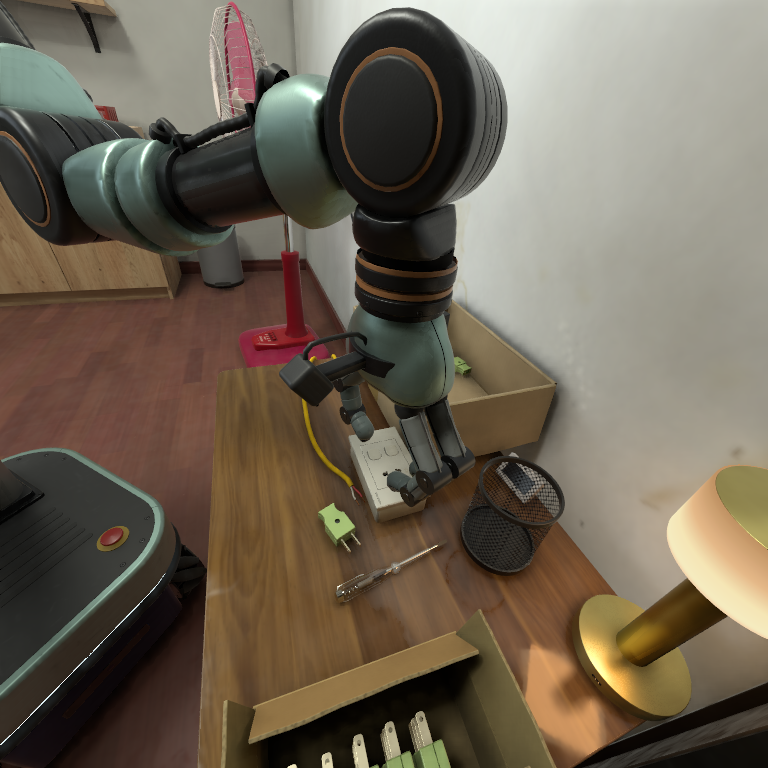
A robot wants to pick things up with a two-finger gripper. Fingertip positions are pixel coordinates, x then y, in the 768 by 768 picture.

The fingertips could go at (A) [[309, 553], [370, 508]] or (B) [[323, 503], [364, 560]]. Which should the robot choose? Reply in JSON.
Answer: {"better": "B", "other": "blocked"}

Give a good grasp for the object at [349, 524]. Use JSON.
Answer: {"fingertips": [[321, 543], [356, 519]]}

